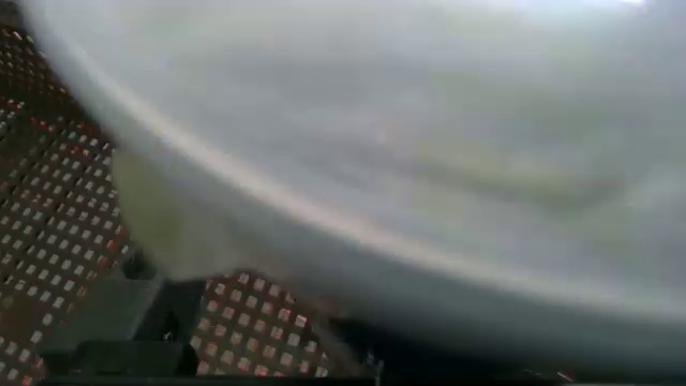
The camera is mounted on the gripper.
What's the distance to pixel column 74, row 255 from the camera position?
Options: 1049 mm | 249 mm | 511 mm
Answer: 249 mm
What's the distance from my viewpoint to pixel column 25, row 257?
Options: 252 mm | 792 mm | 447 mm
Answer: 252 mm
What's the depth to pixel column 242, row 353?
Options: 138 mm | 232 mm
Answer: 232 mm
